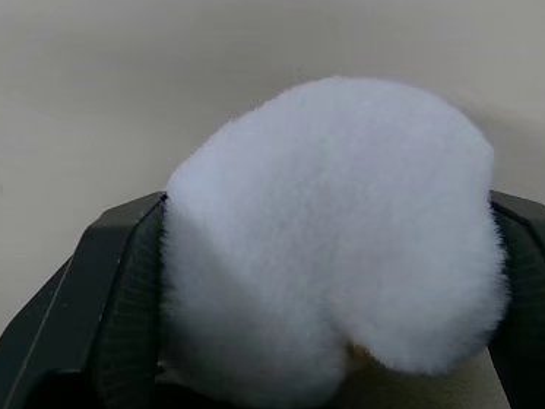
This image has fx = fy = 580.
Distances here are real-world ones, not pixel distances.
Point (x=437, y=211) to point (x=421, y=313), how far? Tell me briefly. Approximately 14 millimetres.
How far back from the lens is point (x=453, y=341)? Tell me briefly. Depth: 79 millimetres.
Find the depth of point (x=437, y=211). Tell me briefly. Depth: 78 millimetres.
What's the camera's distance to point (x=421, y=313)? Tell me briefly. Looks like 78 millimetres.
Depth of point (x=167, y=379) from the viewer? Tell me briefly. Maybe 89 millimetres.
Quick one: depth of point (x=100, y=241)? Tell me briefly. 73 millimetres.
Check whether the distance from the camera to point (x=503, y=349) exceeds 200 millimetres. No.
